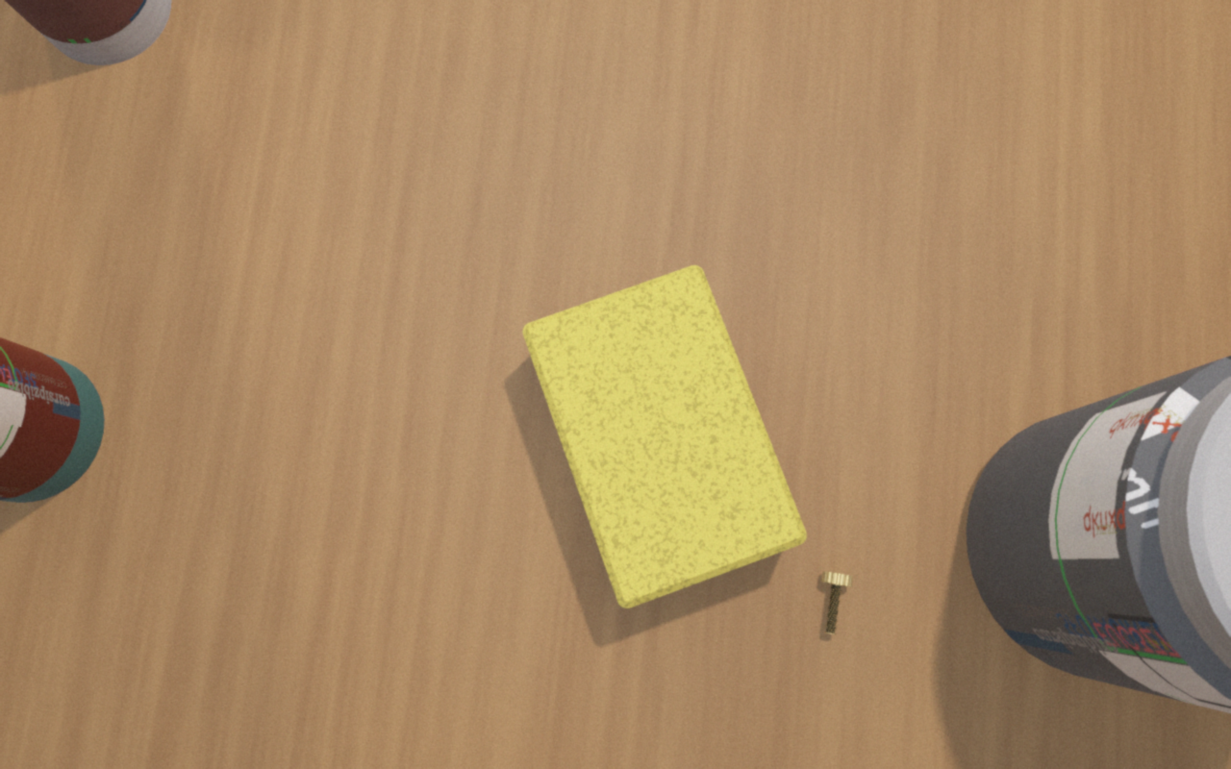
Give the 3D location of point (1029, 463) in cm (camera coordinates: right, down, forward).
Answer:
(11.7, 2.2, 28.0)

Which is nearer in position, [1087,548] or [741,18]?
[1087,548]

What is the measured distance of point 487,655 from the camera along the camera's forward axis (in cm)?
31.5

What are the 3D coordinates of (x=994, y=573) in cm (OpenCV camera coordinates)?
(11.3, 5.6, 29.3)

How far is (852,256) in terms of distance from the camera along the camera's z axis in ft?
1.11

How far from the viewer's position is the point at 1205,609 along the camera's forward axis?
19.7 cm

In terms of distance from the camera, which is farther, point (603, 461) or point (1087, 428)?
point (603, 461)

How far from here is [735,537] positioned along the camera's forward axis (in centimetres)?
28.5

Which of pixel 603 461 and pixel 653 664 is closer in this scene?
pixel 603 461

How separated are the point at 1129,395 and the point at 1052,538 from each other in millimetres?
41

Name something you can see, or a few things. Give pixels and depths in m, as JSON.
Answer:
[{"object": "bolt", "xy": [835, 597], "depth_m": 0.312}]

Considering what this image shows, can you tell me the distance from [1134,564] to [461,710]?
0.654 ft

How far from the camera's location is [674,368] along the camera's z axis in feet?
0.96

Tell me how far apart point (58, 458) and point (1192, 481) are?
310 mm

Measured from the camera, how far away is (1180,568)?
201mm

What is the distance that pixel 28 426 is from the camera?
0.29 meters

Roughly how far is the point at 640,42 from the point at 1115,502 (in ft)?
0.73

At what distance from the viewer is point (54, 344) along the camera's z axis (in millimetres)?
334
